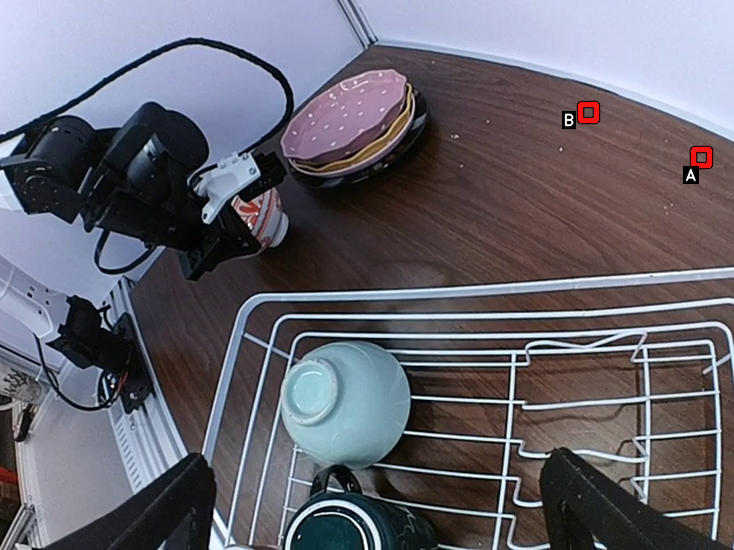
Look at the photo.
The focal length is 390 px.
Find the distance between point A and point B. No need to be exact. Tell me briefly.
Roughly 15 cm.
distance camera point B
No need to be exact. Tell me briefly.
41 cm.
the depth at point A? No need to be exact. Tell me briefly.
Around 32 cm.
